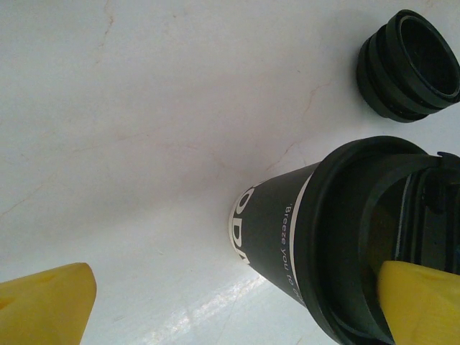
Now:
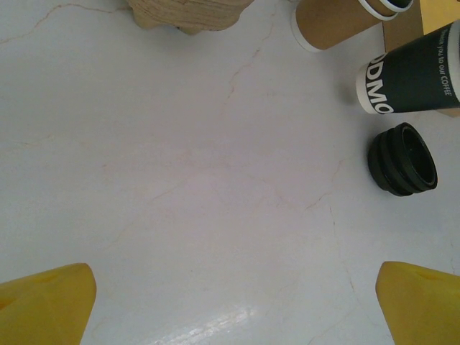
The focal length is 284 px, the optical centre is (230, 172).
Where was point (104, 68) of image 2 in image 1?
out of view
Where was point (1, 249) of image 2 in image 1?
out of view
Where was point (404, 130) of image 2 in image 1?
[402, 22]
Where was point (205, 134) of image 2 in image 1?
[76, 98]
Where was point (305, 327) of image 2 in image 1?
[286, 327]
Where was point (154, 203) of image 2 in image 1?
[6, 219]
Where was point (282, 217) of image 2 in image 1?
[229, 191]
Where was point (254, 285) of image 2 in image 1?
[198, 294]
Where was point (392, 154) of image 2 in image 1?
[387, 64]
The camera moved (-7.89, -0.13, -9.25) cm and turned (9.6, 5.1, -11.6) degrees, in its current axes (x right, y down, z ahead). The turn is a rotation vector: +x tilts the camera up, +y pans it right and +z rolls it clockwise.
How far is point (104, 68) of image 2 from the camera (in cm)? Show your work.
In image 1: out of view, so can't triangulate
Depth by eye ≈ 22.7 cm
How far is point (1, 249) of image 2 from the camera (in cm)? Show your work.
In image 1: out of view, so can't triangulate
Depth by eye ≈ 17.8 cm
